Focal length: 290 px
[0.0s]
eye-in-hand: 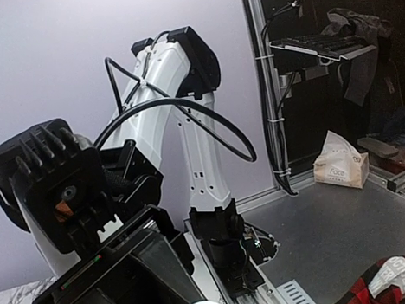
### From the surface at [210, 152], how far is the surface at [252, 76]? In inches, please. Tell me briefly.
Looks like 12.9 inches.

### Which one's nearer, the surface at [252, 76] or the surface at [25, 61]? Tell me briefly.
It's the surface at [25, 61].

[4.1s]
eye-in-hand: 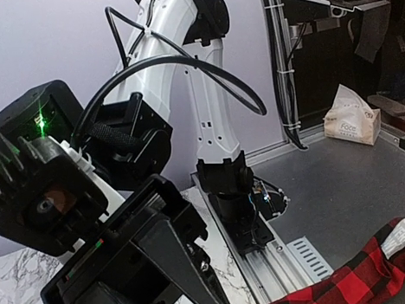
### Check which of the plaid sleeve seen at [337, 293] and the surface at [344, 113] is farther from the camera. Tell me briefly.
Looks like the surface at [344, 113].

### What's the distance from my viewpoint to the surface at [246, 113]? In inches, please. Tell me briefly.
Around 28.5 inches.

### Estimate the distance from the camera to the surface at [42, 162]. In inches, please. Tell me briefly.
Somewhere near 3.2 inches.

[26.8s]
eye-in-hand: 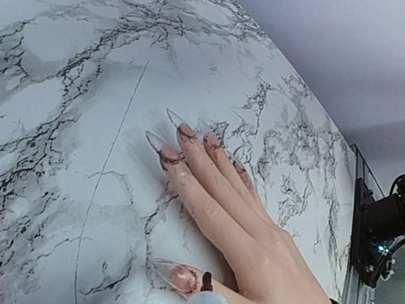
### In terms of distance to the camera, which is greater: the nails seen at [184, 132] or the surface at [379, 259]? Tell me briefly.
the surface at [379, 259]

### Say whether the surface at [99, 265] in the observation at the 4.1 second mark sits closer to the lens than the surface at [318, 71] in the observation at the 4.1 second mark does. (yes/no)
yes

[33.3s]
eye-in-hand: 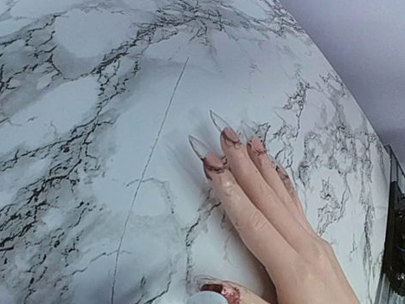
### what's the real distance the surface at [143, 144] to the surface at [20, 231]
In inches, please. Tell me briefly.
Roughly 3.1 inches in a straight line.

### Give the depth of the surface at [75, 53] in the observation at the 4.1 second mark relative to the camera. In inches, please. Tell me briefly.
22.2 inches.

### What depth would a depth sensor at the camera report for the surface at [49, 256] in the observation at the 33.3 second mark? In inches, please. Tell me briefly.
Approximately 4.1 inches.

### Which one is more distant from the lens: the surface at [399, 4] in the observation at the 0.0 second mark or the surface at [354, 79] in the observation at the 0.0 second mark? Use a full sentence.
The surface at [399, 4] in the observation at the 0.0 second mark is further.

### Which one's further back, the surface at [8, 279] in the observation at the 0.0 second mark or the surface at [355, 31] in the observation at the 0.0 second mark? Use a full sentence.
That's the surface at [355, 31] in the observation at the 0.0 second mark.

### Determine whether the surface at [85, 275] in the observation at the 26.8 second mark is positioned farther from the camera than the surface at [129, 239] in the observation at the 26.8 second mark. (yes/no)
no

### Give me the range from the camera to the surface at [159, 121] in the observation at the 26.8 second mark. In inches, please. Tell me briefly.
8.0 inches.

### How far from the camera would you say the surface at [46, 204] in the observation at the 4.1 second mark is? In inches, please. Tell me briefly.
Around 3.5 inches.

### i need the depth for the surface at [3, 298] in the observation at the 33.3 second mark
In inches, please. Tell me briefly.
I'd estimate 3.3 inches.

